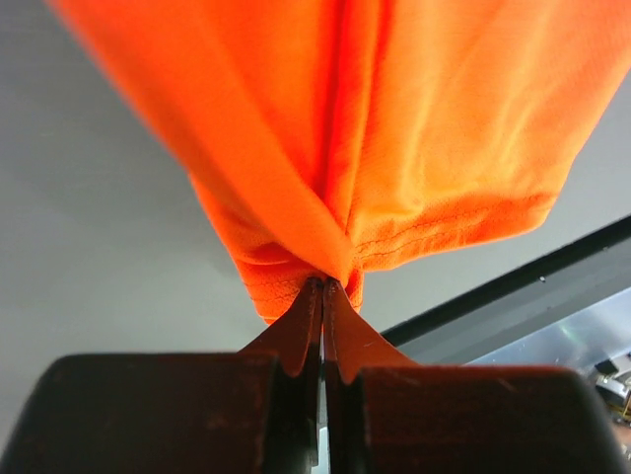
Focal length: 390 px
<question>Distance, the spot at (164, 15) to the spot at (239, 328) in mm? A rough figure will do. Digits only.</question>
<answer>157</answer>
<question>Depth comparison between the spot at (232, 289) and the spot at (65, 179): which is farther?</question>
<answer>spot at (232, 289)</answer>
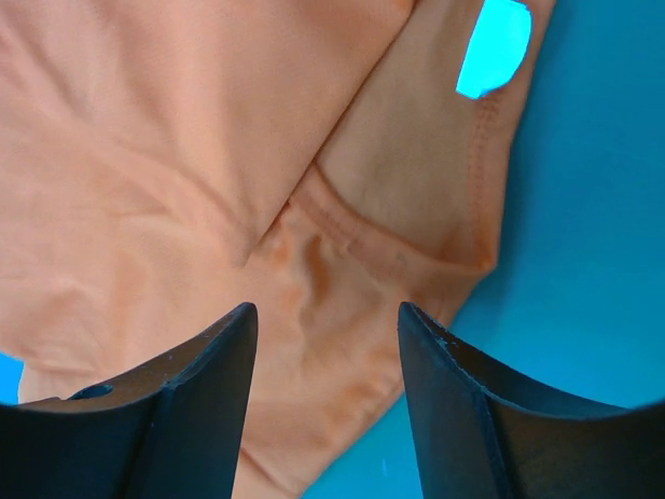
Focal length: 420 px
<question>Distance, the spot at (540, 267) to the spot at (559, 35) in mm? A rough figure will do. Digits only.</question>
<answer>74</answer>
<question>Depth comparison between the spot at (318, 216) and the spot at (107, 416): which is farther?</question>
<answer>spot at (318, 216)</answer>
